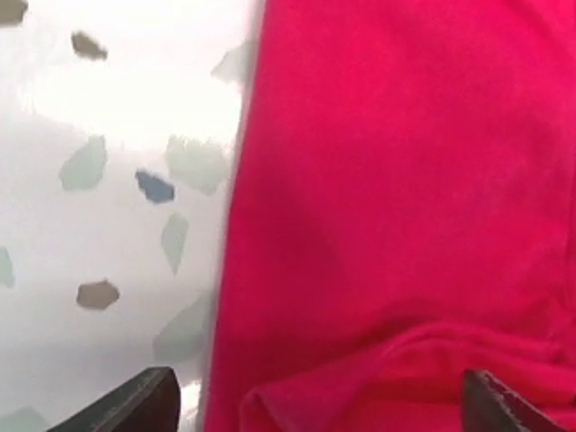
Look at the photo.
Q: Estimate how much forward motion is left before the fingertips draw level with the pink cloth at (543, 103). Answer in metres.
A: Approx. 0.092 metres.
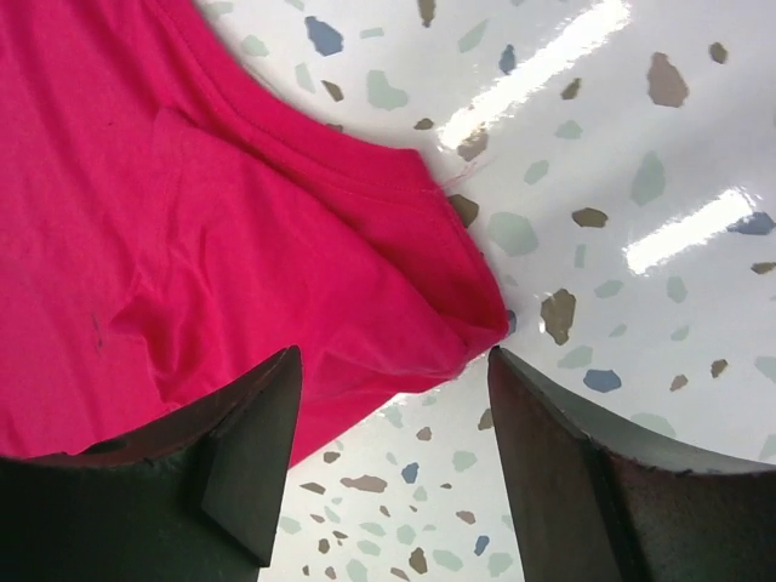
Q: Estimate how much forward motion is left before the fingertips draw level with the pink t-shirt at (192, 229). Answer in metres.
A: Approx. 0.118 metres.
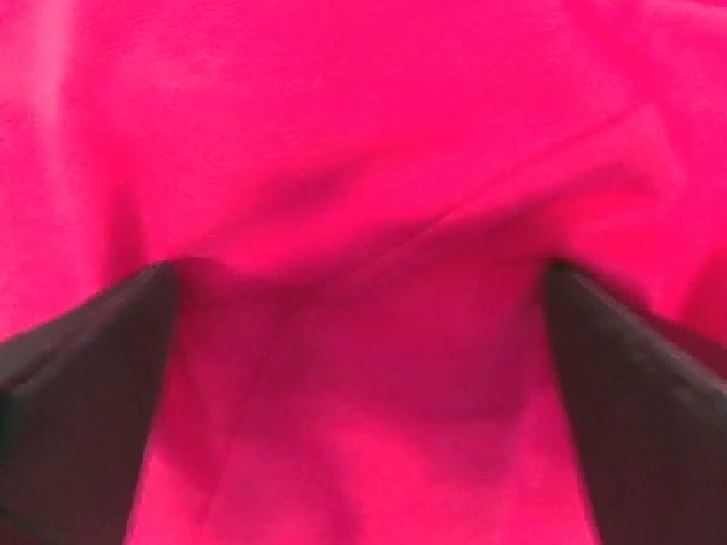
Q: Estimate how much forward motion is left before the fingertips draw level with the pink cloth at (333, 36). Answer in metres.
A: Approx. 0.022 metres.
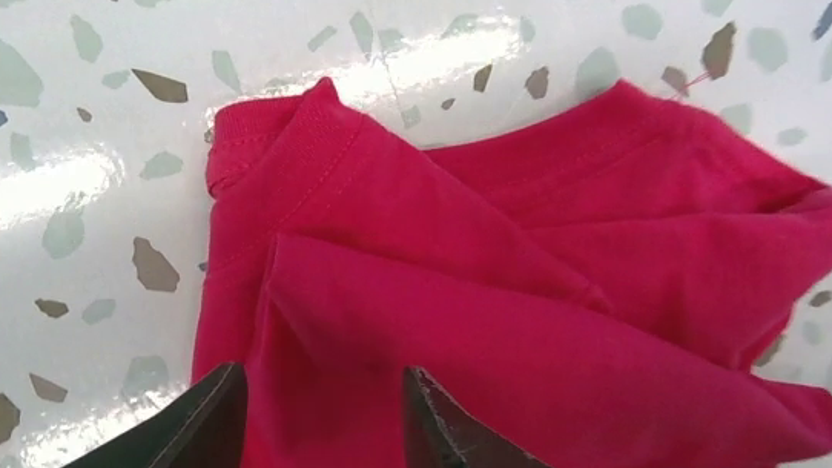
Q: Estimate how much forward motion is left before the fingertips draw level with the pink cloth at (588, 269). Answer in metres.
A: Approx. 0.062 metres.
